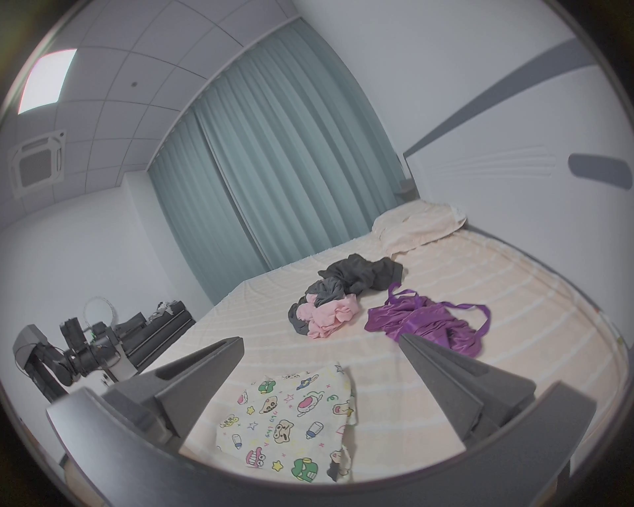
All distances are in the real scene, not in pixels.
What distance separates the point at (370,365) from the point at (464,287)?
Approx. 0.33 m
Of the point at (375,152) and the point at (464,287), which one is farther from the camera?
The point at (375,152)
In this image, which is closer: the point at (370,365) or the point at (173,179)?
The point at (370,365)
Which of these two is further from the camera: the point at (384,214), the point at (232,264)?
The point at (232,264)
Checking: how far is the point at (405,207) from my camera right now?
Approx. 1.10 m
